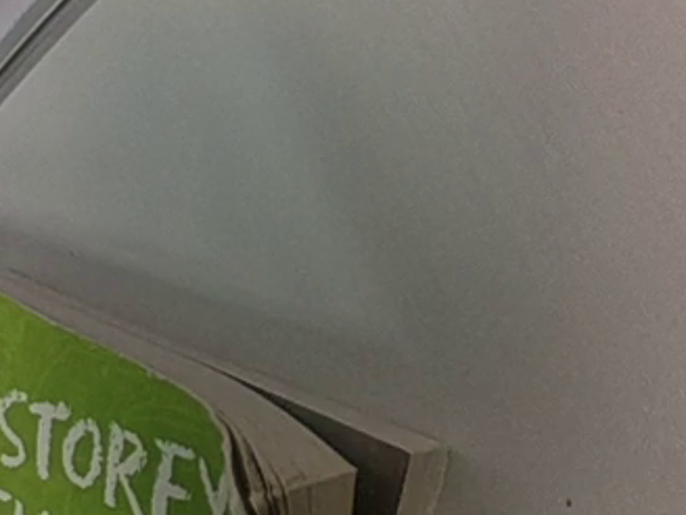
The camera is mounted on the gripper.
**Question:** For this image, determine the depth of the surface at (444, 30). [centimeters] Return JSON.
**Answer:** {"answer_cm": 13}

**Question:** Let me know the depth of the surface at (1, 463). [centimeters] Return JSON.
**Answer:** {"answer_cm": 13}

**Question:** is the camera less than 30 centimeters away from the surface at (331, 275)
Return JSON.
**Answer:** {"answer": true}

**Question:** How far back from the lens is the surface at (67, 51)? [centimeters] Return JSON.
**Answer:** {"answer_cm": 18}

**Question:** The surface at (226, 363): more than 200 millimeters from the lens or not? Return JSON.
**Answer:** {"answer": false}

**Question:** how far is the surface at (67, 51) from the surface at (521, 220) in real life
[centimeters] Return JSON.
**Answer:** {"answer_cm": 13}

